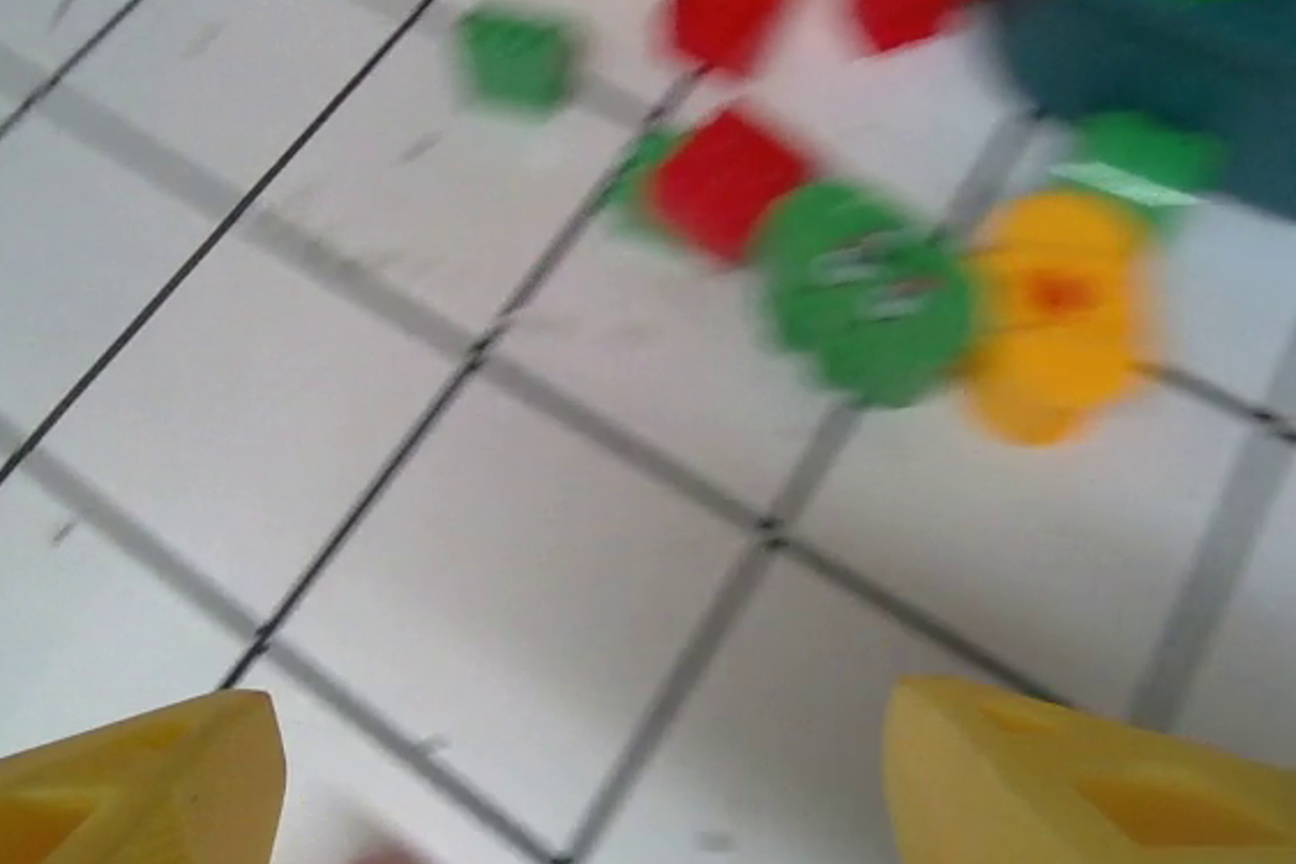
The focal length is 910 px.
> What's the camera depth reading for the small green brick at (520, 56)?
281 mm
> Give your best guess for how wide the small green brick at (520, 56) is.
39 mm
